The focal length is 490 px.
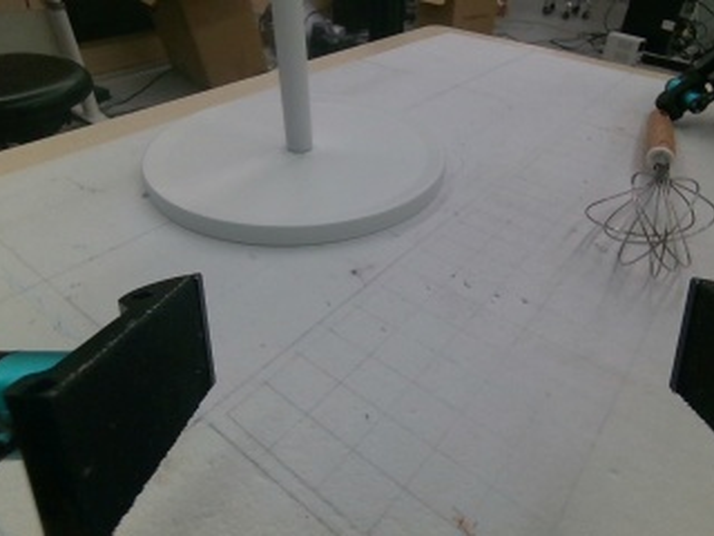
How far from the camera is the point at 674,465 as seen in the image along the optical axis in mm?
170

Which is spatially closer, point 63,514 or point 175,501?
point 63,514

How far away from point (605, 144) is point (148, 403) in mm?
418

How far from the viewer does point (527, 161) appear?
0.36 m

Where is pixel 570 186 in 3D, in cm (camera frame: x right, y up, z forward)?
(15.2, 5.8, 33.6)

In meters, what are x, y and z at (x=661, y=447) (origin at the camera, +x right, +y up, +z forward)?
(0.116, -0.069, 0.175)

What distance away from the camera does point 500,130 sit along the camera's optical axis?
0.41m

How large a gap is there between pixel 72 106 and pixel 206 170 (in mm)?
970

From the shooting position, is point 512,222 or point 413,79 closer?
point 512,222

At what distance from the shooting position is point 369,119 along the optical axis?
0.40 m

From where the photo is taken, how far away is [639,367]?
0.676 ft

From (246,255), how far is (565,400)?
17.5cm

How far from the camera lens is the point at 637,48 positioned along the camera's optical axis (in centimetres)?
267.5

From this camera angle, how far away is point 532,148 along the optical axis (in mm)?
383

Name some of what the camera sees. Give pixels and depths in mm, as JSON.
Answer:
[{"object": "whisk", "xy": [654, 219], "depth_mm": 301}]

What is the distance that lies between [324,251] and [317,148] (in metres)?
0.11

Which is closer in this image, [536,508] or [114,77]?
[536,508]

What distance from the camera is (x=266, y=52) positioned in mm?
2436
